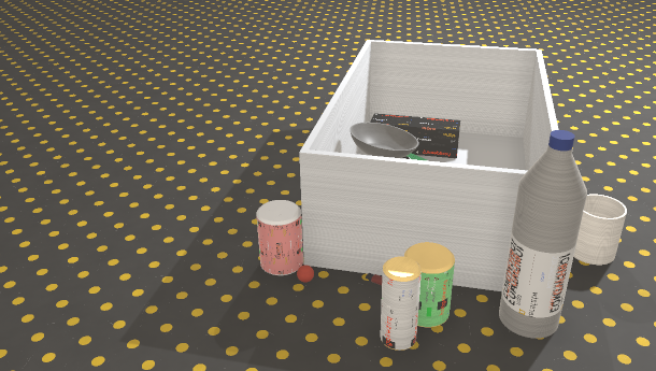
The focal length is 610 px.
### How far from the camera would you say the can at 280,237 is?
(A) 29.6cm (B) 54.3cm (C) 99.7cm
C

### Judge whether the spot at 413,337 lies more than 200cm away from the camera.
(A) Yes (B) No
B

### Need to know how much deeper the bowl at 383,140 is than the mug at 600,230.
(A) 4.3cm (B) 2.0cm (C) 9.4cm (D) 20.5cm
D

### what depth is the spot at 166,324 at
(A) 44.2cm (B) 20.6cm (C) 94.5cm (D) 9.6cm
C

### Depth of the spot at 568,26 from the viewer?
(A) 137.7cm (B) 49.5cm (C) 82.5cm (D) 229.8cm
D

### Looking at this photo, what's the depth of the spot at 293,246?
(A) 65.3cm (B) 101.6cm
B

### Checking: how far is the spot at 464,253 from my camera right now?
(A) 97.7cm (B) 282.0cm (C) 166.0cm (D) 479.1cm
A

